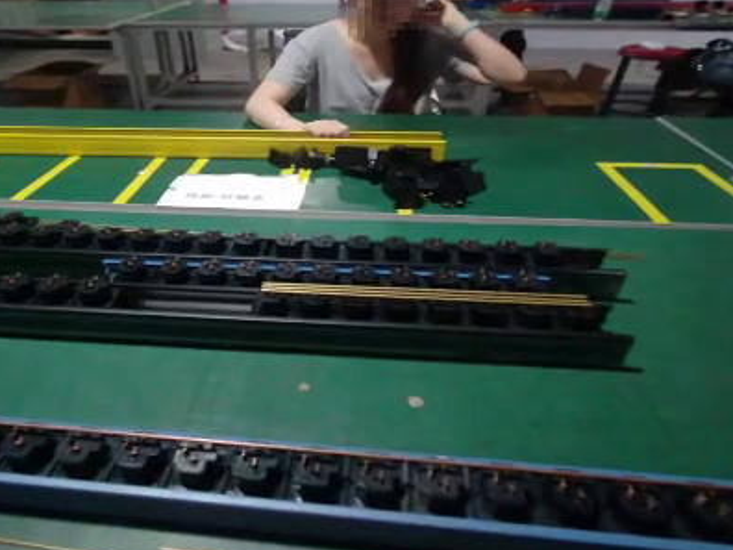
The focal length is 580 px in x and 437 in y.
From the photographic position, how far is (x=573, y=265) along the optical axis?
658mm

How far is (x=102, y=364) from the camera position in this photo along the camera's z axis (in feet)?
1.800

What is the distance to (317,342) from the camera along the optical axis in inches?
21.72

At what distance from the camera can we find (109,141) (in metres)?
0.895

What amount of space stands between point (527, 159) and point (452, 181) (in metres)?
0.192

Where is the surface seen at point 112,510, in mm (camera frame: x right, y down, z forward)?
(-175, 211, 419)

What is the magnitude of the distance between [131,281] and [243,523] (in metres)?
0.317

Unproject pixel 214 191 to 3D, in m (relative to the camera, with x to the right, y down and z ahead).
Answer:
(-0.234, -0.171, 0.856)

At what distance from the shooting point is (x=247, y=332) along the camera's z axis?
0.542 m

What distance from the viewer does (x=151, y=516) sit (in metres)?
0.415

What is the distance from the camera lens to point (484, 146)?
1024mm

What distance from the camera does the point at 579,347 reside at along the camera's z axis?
1.887 ft

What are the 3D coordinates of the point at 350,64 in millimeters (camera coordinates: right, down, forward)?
(-32, -607, 1179)

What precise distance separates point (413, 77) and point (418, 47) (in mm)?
85

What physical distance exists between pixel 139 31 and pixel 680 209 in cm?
251.7

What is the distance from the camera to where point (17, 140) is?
2.876ft

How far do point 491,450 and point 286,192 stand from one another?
0.541m
